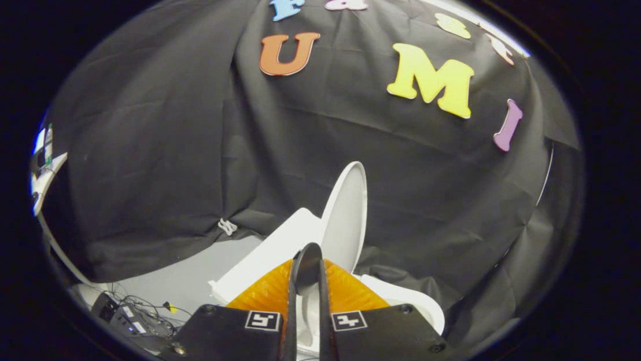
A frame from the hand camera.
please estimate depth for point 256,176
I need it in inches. 50.1 in
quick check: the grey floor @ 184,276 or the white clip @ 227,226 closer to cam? the grey floor
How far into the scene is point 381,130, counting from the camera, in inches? 32.2 in
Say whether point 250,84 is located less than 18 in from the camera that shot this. no
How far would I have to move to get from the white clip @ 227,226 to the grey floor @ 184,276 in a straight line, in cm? 62.6 cm
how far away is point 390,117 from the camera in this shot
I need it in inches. 30.4 in
